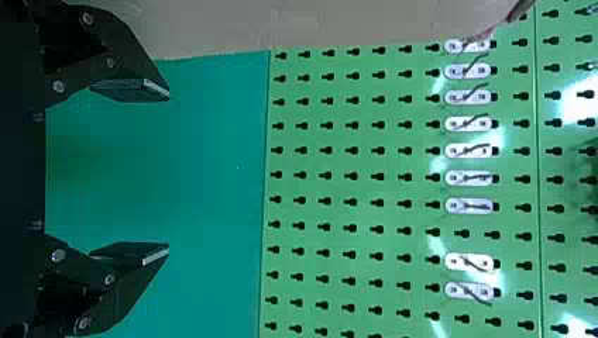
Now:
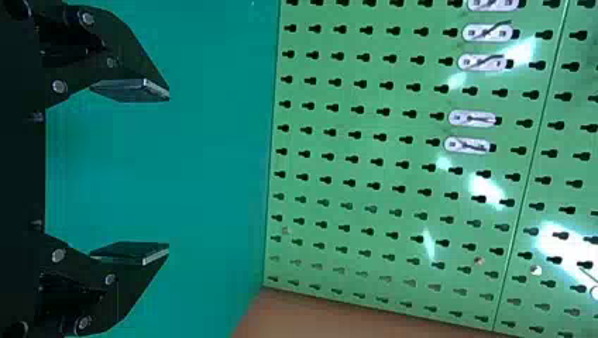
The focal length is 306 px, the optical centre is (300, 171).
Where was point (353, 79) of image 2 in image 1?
[342, 223]
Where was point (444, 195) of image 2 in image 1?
out of view
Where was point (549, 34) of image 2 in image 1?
[527, 177]
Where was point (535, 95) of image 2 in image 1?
[528, 236]
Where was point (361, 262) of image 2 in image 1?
out of view
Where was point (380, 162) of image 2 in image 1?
[378, 309]
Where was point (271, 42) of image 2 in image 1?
[257, 191]
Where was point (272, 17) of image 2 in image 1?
[258, 168]
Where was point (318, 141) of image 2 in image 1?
[310, 288]
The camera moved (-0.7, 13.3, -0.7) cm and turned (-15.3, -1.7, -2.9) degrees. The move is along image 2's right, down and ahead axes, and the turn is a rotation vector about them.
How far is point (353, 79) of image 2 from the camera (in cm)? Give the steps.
In image 1: (342, 223)
Lens distortion: small
Without the rotation = (342, 223) rotated by (15.3, 1.7, 2.9) degrees = (350, 143)
Disparity in y = 143 − 79 = 64 px
Pixels from centre = 143 − 171 = -28 px
Depth = (focal length × move down − pixels from centre × move ahead) / disparity = (306 × 13.3 − (-28) × (-0.7)) / 64 = (4069.8 − 19.6) / 64 = 4050.2 / 64 = 63.3 cm
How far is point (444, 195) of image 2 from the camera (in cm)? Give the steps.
In image 1: out of view, so can't triangulate
Depth ≈ 64.4 cm
